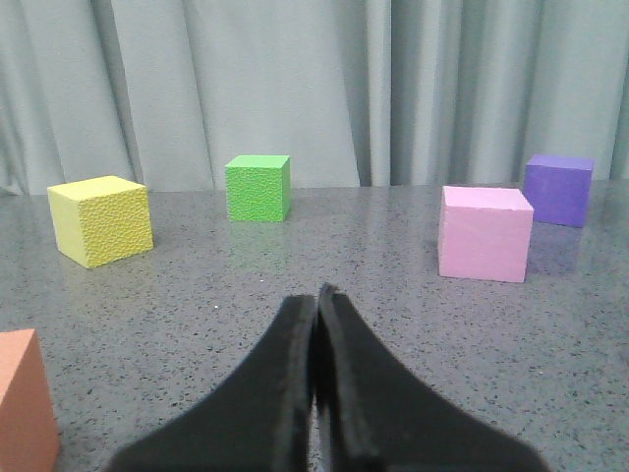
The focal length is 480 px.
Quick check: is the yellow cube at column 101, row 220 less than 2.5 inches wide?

No.

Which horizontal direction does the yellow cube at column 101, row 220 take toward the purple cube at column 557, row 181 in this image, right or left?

right

